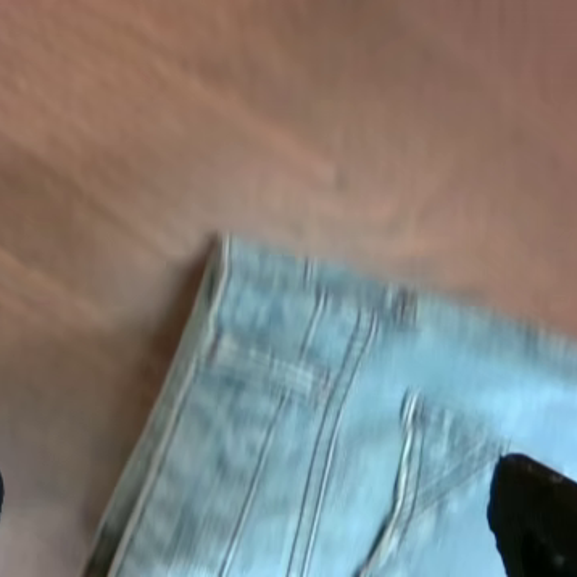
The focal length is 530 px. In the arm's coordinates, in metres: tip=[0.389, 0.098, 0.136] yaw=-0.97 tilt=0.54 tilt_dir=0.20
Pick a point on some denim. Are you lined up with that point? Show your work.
Denim: pixel (356, 390)
Spot straight below the gripper: (168, 372)
Offset right in the image ≈ 0.092 m
Offset up in the image ≈ -0.009 m
Image right, in the arm's axes = (cos(yaw), sin(yaw)) = (cos(-0.97), sin(-0.97)) = (0.565, -0.825)
Image up, in the arm's axes = (-sin(yaw), cos(yaw)) = (0.825, 0.565)
Move = offset right × image right + offset up × image up = 0.092 × (0.565, -0.825) + (-0.009) × (0.825, 0.565) = (0.045, -0.081) m
Goal = tip + move = (0.389, 0.098) + (0.045, -0.081) = (0.434, 0.017) m
Distance to move = √(0.045² + (-0.081)²) = 0.093 m
Lined up (within 0.02 m)? 0.093 ≥ 0.02, so no
